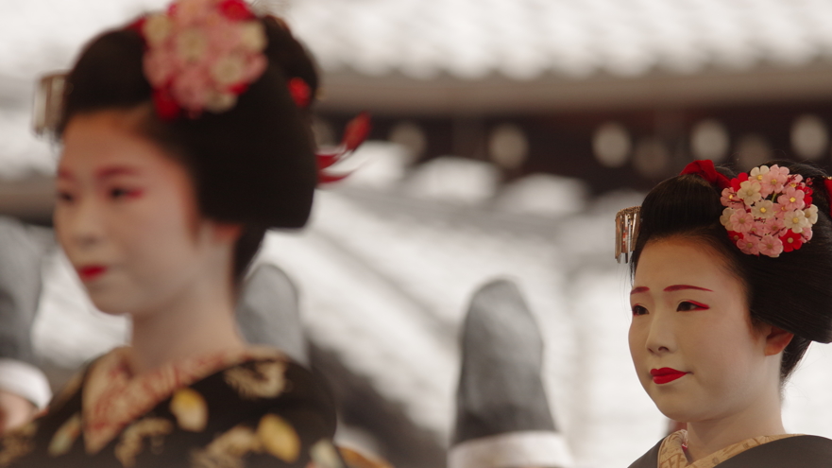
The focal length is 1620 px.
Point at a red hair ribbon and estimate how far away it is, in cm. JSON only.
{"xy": [344, 148], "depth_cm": 154.7}
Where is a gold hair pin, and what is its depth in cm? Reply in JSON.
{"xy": [48, 103], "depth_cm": 147.8}
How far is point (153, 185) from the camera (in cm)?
140.2
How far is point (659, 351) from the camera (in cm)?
139.9
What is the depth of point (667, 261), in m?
1.416
